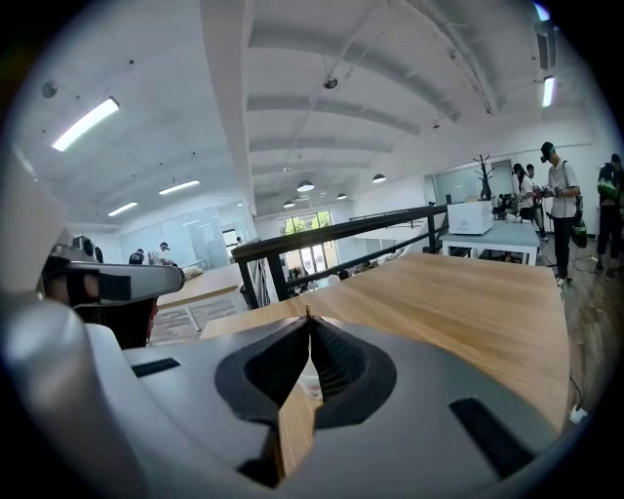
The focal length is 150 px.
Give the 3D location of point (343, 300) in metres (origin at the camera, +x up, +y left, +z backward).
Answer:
(-0.192, -0.110, -0.505)

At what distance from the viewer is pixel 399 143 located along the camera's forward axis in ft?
13.999

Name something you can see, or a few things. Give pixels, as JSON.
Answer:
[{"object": "cup", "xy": [304, 385]}]

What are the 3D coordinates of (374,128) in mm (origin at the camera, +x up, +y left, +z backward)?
(3498, -1814, -3445)

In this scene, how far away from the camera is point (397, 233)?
16.952 feet

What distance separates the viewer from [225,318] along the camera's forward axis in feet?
1.673

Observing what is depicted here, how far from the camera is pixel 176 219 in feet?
12.557

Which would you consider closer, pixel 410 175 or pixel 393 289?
pixel 393 289

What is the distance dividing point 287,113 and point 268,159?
1729mm

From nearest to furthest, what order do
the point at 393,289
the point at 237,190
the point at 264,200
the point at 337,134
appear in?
the point at 393,289
the point at 337,134
the point at 237,190
the point at 264,200

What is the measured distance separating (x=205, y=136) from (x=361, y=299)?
420.5 centimetres

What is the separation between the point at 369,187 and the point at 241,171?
547.6 cm

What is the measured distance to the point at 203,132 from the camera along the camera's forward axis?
88.58 inches

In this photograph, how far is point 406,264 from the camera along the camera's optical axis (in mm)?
677

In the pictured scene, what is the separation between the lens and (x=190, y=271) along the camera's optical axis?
1.350 m

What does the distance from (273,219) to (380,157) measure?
5.149 meters

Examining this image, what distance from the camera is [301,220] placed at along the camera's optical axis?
6389mm

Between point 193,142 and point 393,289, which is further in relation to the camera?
point 193,142
